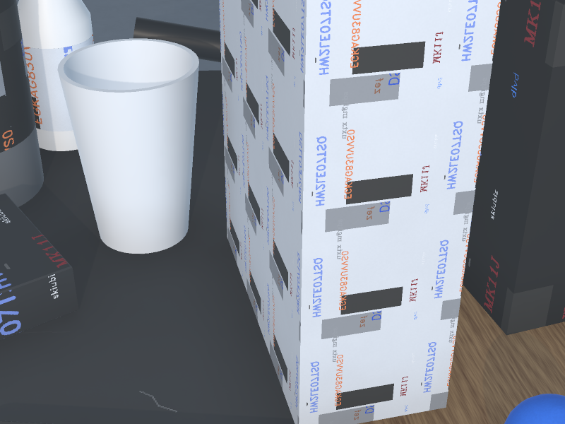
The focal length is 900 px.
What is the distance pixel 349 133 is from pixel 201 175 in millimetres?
280

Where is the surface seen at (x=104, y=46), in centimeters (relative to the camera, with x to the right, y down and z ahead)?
(-9.9, -9.2, 50.4)

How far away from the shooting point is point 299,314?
359mm

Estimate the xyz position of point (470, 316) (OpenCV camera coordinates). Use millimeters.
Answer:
(96, 54, 461)

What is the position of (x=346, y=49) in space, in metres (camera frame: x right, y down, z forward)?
(0.021, -0.054, 0.301)

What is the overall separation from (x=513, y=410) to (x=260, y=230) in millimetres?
137

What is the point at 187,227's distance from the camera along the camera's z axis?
52.8cm

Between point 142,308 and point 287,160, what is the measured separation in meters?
0.160

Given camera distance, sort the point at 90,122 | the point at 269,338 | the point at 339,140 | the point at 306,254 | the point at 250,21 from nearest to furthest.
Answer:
the point at 339,140 < the point at 306,254 < the point at 250,21 < the point at 269,338 < the point at 90,122

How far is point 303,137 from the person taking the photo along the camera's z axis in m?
0.316

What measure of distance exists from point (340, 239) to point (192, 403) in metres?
0.120

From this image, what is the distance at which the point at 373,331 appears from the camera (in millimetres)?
370

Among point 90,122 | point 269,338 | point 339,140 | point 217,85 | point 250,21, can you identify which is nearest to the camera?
point 339,140

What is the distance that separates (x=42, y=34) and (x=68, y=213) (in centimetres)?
11.9

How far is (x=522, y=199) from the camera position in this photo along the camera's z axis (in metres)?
0.412

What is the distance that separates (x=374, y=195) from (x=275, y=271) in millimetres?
79

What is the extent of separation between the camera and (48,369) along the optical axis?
0.428 metres

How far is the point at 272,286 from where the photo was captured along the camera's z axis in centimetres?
40.7

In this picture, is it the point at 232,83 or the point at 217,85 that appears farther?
the point at 217,85

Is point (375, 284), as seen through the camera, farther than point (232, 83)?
No

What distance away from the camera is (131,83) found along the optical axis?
1.697ft

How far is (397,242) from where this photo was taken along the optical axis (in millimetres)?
349

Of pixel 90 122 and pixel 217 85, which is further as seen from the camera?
pixel 217 85
